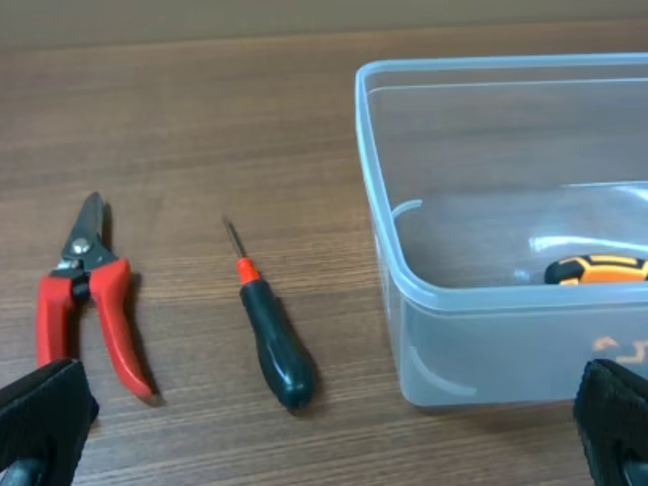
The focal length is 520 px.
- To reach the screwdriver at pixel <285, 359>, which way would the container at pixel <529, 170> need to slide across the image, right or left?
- left
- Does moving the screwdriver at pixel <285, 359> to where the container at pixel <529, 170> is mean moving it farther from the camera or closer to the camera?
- farther
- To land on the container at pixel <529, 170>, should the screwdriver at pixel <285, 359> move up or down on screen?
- up
